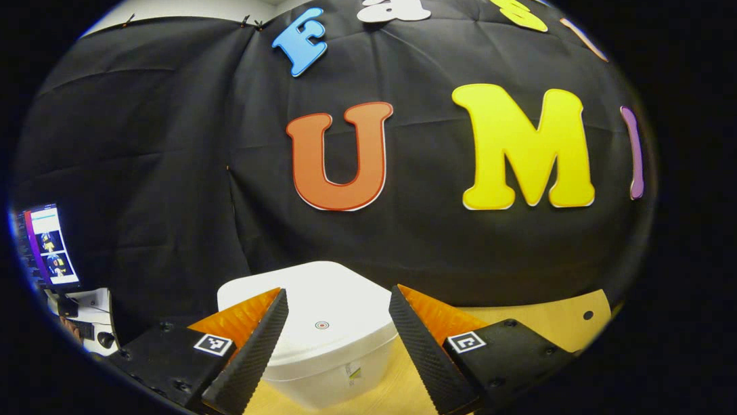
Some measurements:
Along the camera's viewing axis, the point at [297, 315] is 20.1 centimeters out.
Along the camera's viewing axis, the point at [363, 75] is 46.9 centimeters out.
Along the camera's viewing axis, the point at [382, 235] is 51.0 centimeters out.
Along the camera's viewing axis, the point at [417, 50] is 40.0 centimeters out.
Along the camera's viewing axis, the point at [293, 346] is 14.9 centimeters out.
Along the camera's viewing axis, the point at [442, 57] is 37.8 centimeters out.
